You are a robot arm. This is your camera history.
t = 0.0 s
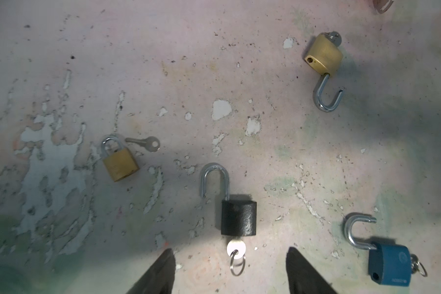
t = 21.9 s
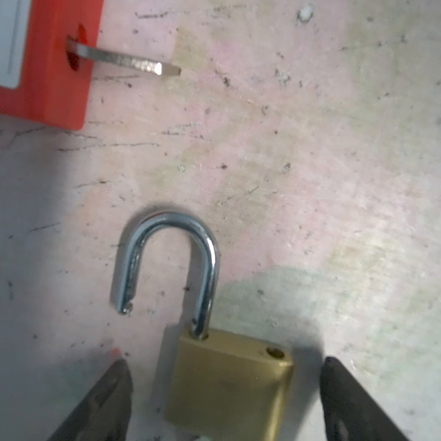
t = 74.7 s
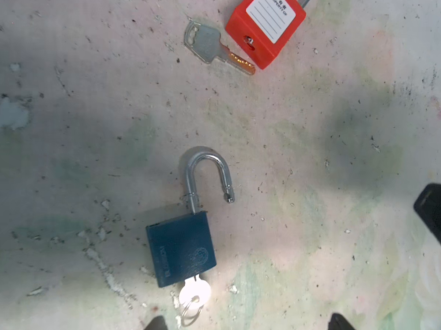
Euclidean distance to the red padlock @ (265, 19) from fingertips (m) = 0.173
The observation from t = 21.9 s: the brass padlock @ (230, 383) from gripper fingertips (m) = 0.007
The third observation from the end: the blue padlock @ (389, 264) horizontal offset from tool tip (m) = right: 0.164
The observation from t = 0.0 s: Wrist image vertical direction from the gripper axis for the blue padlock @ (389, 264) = down
